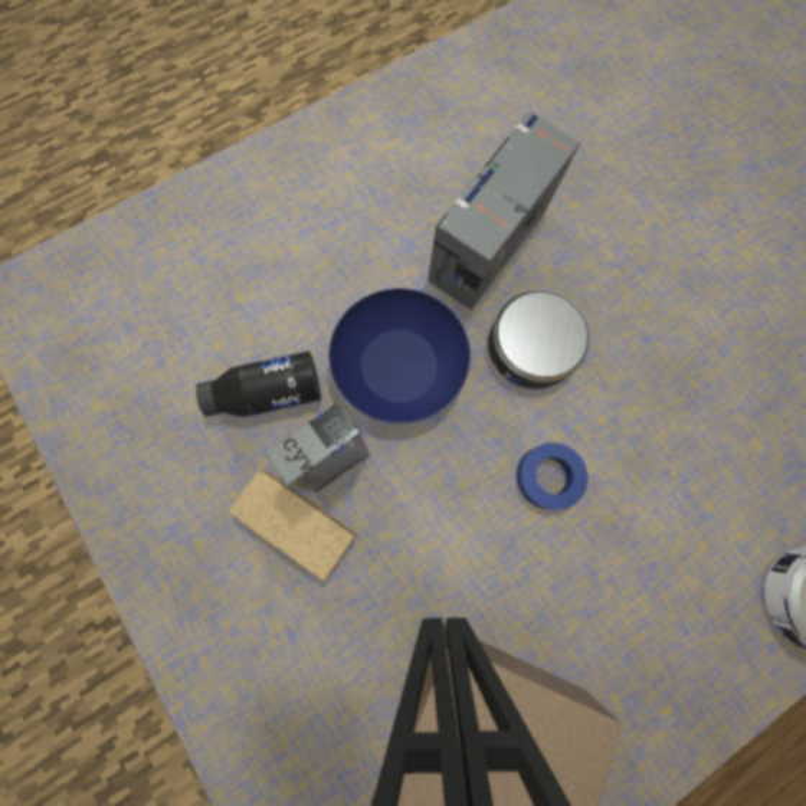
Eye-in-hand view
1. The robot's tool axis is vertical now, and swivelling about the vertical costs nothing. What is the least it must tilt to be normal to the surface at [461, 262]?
approximately 90°
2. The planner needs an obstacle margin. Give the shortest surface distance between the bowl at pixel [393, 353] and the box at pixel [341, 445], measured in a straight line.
approximately 1.3 centimetres
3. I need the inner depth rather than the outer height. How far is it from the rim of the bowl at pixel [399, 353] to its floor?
approximately 3.3 centimetres
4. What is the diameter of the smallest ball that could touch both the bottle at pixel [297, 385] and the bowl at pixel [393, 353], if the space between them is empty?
approximately 1.4 centimetres
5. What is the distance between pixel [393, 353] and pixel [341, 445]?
approximately 16.1 centimetres
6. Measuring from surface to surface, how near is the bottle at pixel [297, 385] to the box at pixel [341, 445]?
approximately 3.6 centimetres
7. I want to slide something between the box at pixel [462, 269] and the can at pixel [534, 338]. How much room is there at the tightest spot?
approximately 2.5 centimetres
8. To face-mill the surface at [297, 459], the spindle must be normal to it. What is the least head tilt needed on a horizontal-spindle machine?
approximately 90°
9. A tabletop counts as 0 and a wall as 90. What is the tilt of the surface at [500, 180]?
approximately 0°
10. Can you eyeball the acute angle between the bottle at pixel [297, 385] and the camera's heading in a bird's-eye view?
approximately 72°
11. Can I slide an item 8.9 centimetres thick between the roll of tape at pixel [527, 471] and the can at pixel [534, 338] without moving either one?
nope
